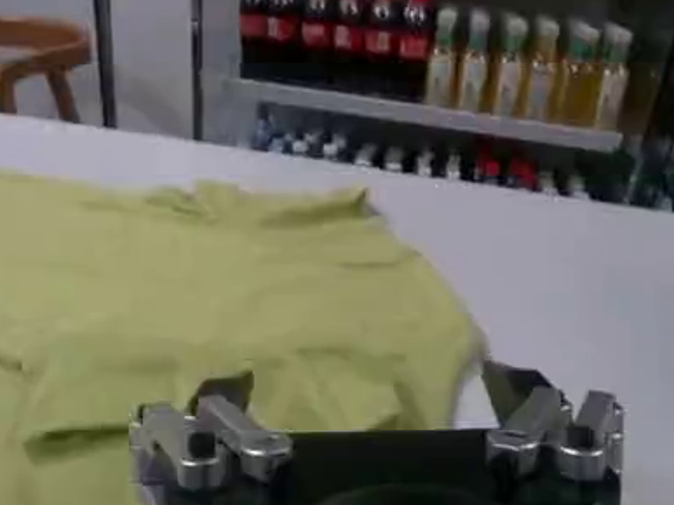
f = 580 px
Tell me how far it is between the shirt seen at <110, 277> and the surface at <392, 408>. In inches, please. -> Roughly 7.7 inches.
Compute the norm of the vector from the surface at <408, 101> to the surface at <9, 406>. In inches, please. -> Looks like 44.4 inches.
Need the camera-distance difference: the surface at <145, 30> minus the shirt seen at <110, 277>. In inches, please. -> The surface at <145, 30> is farther by 62.1 inches.
